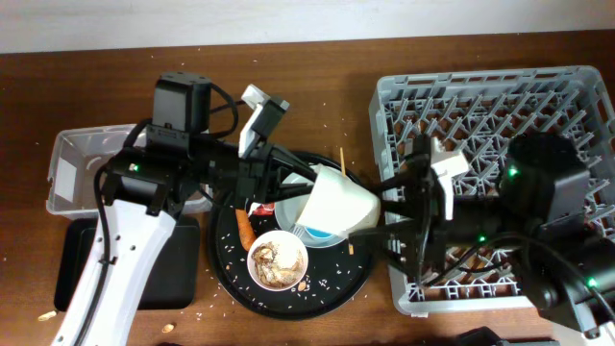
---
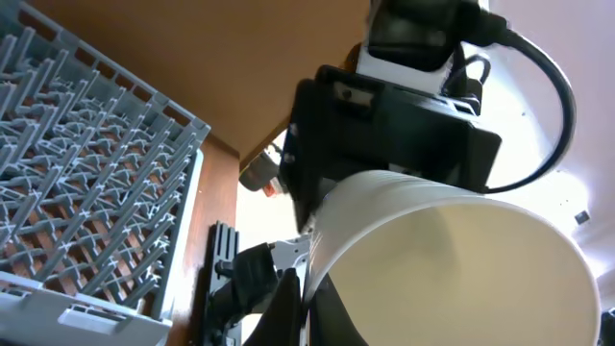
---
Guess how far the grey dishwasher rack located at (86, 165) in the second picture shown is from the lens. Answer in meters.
0.531m from the camera.
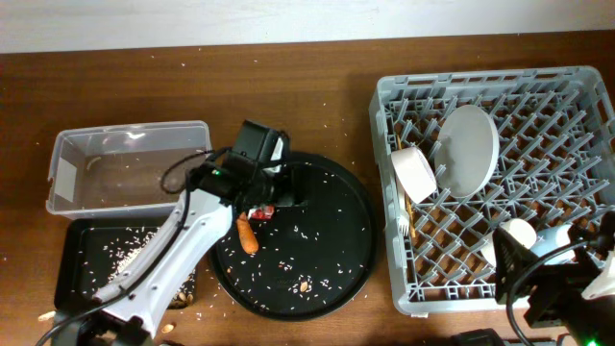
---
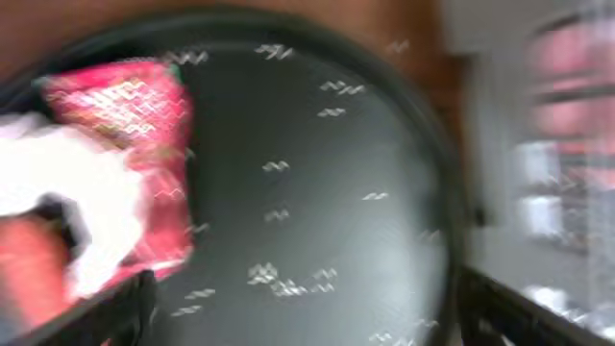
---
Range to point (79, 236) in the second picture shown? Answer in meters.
Roughly 0.445m.
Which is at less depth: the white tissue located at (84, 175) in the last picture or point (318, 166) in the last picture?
The white tissue located at (84, 175) in the last picture is nearer the lens.
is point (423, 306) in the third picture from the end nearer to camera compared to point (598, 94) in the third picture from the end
Yes
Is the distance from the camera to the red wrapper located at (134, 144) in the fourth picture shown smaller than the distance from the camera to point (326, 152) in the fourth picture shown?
Yes
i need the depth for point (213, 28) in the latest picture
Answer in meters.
Approximately 0.186m.
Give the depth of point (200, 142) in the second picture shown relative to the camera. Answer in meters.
Looks like 0.748m.
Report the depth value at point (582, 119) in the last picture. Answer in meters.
Looks like 0.193m.
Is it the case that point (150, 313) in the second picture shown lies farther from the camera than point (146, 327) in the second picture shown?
Yes
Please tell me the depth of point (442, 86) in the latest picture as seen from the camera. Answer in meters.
The camera is 0.261m from point (442, 86) in the latest picture.
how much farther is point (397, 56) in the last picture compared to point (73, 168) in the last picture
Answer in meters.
Point (397, 56) in the last picture sits 0.090m further back.
